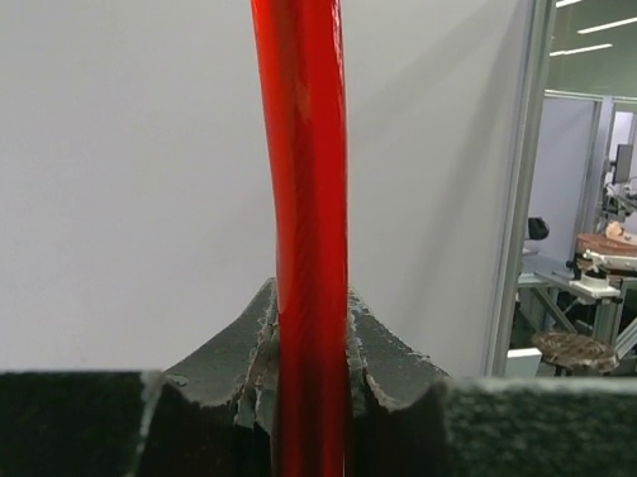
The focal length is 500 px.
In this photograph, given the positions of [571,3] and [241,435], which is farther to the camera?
[571,3]

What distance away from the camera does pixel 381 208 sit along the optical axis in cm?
75.1

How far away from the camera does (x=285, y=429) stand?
3.54 inches

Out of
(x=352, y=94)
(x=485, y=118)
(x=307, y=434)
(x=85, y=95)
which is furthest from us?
(x=485, y=118)

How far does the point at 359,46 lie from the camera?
0.684m

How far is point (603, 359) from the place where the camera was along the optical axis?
6.115 feet

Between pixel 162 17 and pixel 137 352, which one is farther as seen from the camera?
pixel 137 352

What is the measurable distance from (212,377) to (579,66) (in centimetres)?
381.6

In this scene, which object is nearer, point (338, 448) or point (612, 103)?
point (338, 448)

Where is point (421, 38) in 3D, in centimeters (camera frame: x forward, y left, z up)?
(70.6, -14.7, 28.7)

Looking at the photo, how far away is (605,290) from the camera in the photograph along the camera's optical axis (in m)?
2.107

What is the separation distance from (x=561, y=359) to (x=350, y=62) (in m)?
1.629

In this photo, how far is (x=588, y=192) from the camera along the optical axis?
266.7 centimetres

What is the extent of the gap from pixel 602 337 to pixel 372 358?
8.815 feet

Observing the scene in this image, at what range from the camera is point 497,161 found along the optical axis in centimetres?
78.8

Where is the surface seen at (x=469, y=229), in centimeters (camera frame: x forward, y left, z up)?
(80.2, -24.3, 1.4)

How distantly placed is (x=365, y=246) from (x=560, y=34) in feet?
10.612

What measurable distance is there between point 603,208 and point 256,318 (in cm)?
295.4

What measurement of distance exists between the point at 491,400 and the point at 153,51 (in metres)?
0.665

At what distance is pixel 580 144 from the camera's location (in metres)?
2.652

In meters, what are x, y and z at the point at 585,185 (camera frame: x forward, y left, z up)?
(2.669, -1.441, 0.287)

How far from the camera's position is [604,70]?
327.1cm

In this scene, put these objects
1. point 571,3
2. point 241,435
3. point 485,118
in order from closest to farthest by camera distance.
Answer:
point 241,435, point 485,118, point 571,3
